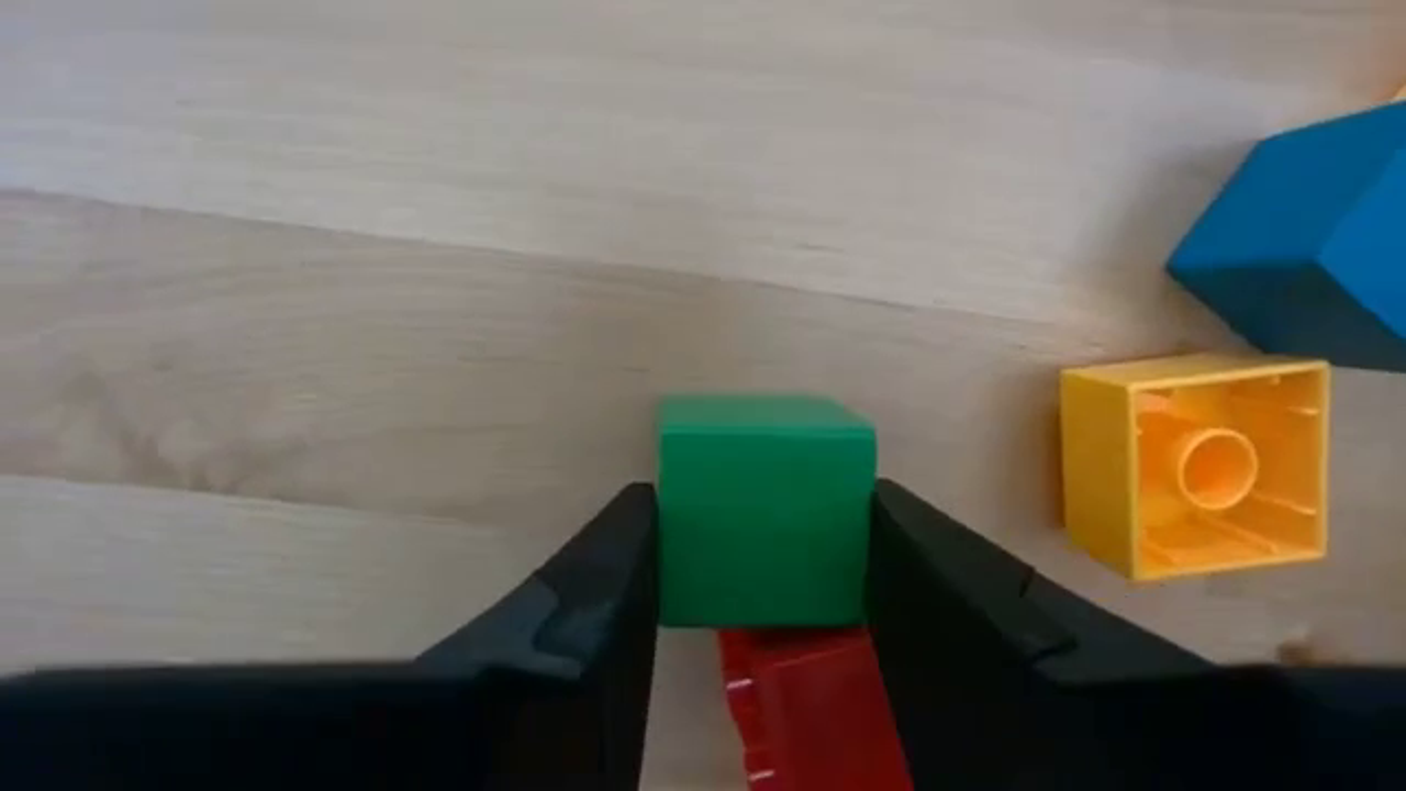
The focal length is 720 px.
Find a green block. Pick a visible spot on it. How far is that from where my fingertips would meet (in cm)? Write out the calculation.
Where the fingertips would meet: pixel (774, 518), depth ≈ 10.9 cm
Green block: pixel (763, 453), depth ≈ 9.5 cm
Forward = object depth - fingertip depth = 9.5 - 10.9 = -1.4 cm
Right of the fingertips ≈ -0.3 cm
Down from the fingertips ≈ -1.1 cm
Straight-line distance = √(forward² + right² + down²) = √((-1.4)² + (-0.3)² + (-1.1)²) = 1.8 cm
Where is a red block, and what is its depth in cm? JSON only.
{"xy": [807, 702], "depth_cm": 10.1}
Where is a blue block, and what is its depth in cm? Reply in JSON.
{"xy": [1290, 253], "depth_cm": 10.3}
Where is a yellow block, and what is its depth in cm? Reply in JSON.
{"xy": [1194, 429], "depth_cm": 11.1}
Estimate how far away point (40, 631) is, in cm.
12.8
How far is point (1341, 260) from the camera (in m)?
0.10
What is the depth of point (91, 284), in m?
0.12
